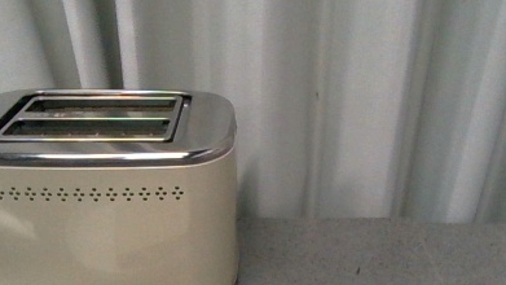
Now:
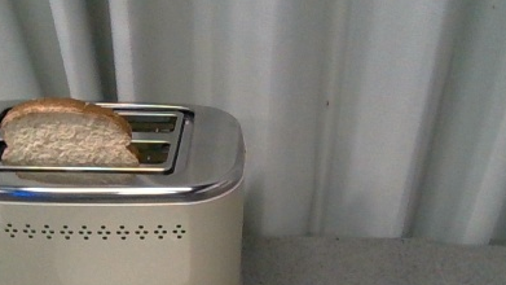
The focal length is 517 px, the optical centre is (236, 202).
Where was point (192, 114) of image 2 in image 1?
[189, 98]
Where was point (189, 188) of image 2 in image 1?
[186, 153]
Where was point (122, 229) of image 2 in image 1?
[127, 191]
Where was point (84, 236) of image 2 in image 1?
[94, 198]
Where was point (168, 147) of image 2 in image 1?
[168, 122]
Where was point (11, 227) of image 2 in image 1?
[30, 191]
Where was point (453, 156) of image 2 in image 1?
[435, 140]
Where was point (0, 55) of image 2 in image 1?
[19, 50]
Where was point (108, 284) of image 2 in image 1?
[115, 244]
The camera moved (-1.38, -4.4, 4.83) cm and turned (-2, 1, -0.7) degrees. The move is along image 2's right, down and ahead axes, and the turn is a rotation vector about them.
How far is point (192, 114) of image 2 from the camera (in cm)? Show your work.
In image 1: (189, 98)
Lens distortion: small
With the camera's turn undone = (189, 98) rotated by (2, -1, 0.7) degrees = (181, 78)
Parallax in y = 78 - 114 = -36 px
Pixels from centre = 78 - 202 = -124 px
Depth = (focal length * move down - pixels from centre * move ahead) / parallax = (517 * (-4.4) - (-124) * 4.83) / (-36) = (-2274.8 - (-598.92)) / (-36) = -1675.88 / (-36) = 46.6 cm
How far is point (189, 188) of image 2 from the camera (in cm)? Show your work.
In image 1: (186, 153)
Lens distortion: small
With the camera's turn undone = (186, 153) rotated by (2, -1, 0.7) degrees = (177, 134)
Parallax in y = 134 - 188 = -54 px
Pixels from centre = 134 - 202 = -68 px
Depth = (focal length * move down - pixels from centre * move ahead) / parallax = (517 * (-4.4) - (-68) * 4.83) / (-54) = (-2274.8 - (-328.44)) / (-54) = -1946.36 / (-54) = 36.0 cm
